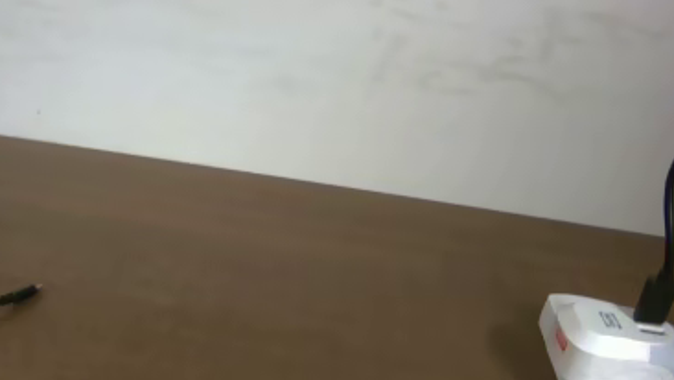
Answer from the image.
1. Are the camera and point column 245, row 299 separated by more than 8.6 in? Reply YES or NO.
YES
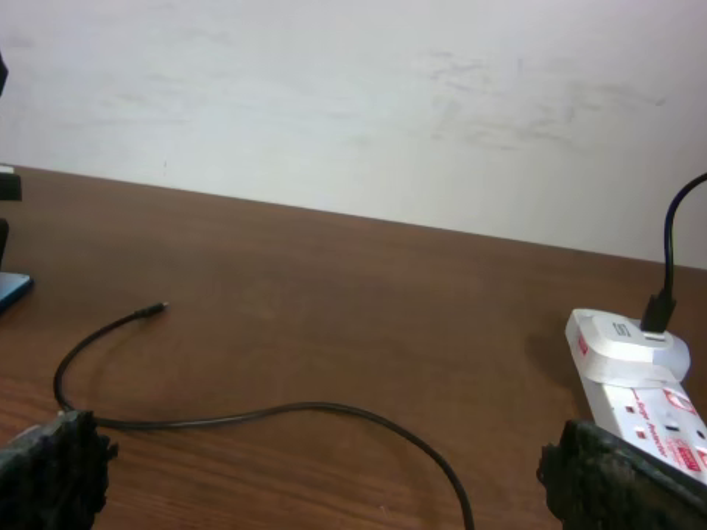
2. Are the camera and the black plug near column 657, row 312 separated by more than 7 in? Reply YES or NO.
YES
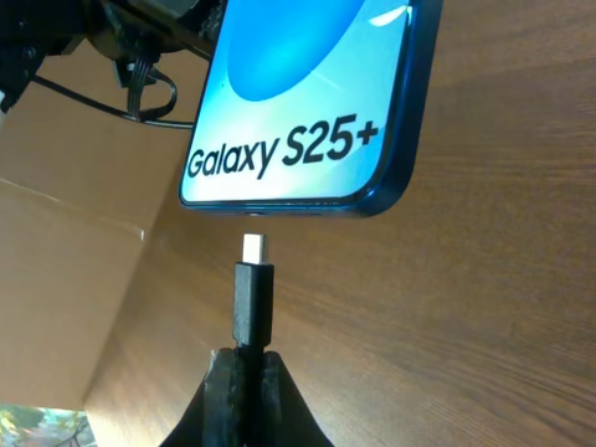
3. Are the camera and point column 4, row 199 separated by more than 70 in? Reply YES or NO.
NO
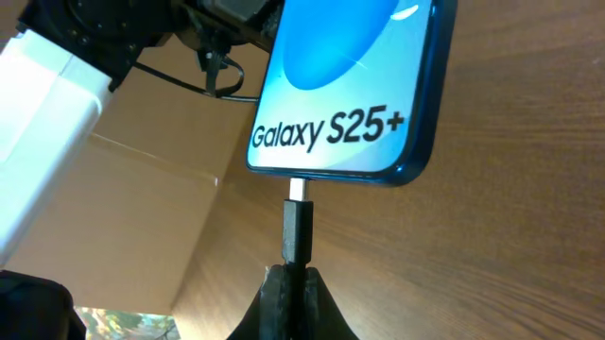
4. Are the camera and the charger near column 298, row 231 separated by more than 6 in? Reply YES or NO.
NO
